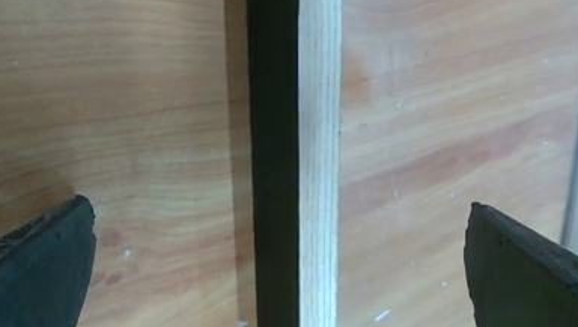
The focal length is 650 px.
Question: How far back from the lens is the surface at <262, 297>? Report lengths in cm. Roughly is fine. Spell it out.
Answer: Twenty centimetres.

Question: Looking at this photo, what's the depth of the surface at <389, 45>? Report lengths in cm. Roughly is fine. Spell it out.
Answer: Twenty-one centimetres.

Question: Tell me the distance between the surface at <262, 297> and the surface at <346, 119>. Report lengths in cm. Roughly is fine. Spell it out.
Answer: Six centimetres.

Question: Compute the norm of the vector from the surface at <575, 278> to the surface at <369, 321>. Report lengths in cm. Roughly is fine. Spell it out.
Answer: Fifteen centimetres.

Question: How far does the surface at <346, 119> lie from the point of view of this shot? Report lengths in cm. Roughly is fine. Spell it out.
Answer: Twenty-one centimetres.

Question: i need the depth for the surface at <289, 17>
Report lengths in cm. Roughly is fine. Spell it out.
Answer: Seventeen centimetres.

Question: In terms of distance from the camera, does the surface at <575, 278> exceed the surface at <116, 287>?
Answer: No.

